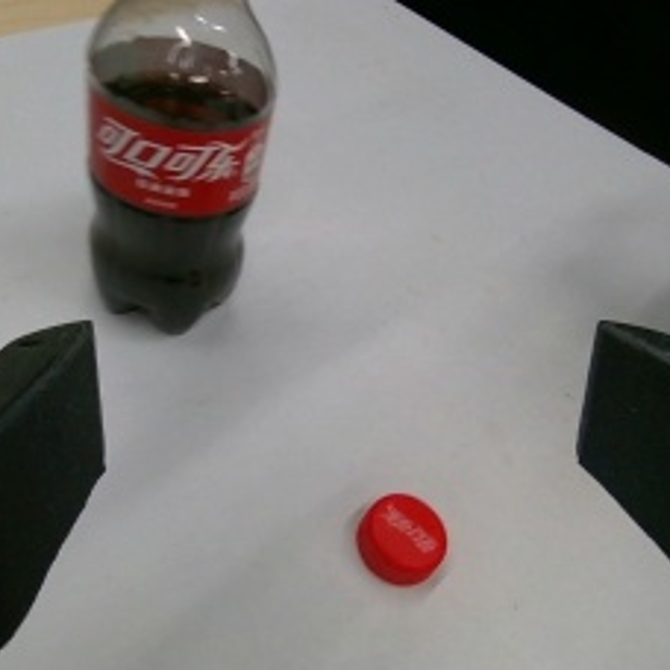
Find the true width of the cap.
Around 3.0 centimetres across.
Not the pixel distance, the real one: how far is the cap at (x=401, y=539) from the bottle at (x=177, y=163)?
About 14.4 centimetres apart.
